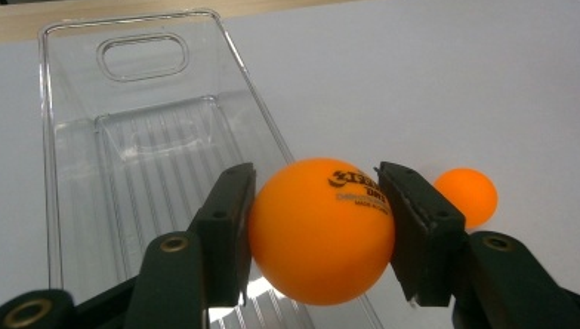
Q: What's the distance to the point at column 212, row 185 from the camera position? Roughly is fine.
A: 22 cm
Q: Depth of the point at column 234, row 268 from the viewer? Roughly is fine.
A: 7 cm
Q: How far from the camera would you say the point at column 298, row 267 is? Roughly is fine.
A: 7 cm
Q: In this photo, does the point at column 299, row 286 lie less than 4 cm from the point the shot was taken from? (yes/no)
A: no
